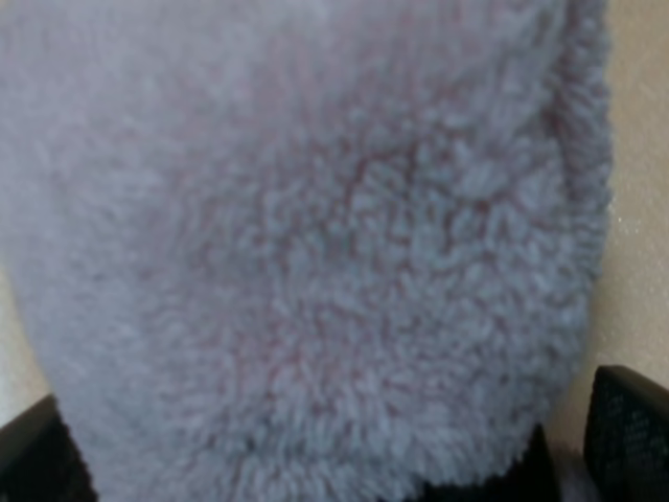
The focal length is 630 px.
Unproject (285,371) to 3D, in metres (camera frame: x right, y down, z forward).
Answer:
(-0.005, 0.013, 0.067)

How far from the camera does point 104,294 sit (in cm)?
6.7

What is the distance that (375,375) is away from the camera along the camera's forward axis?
6.8 cm

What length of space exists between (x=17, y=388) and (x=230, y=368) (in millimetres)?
106

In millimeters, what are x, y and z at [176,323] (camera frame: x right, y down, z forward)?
(-17, 7, 66)

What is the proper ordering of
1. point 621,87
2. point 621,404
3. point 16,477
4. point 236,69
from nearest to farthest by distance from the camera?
point 236,69 < point 16,477 < point 621,404 < point 621,87

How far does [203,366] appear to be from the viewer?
0.219 feet

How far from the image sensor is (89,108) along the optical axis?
0.064 m

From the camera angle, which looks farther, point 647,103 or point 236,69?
point 647,103

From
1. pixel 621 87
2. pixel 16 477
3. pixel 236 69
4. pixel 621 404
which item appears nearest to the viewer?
pixel 236 69

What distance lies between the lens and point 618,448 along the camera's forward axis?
10.3cm

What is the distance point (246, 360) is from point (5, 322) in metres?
0.105

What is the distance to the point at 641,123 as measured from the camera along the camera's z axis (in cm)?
13.9

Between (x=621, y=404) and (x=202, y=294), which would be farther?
(x=621, y=404)

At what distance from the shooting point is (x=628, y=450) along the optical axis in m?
0.100

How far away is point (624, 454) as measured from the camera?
101mm

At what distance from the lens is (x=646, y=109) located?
13.9cm

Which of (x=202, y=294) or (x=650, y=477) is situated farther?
(x=650, y=477)

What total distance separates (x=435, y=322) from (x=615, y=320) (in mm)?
93

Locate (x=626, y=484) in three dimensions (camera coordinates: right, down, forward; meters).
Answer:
(0.046, 0.037, 0.101)

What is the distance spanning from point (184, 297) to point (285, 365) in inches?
0.50
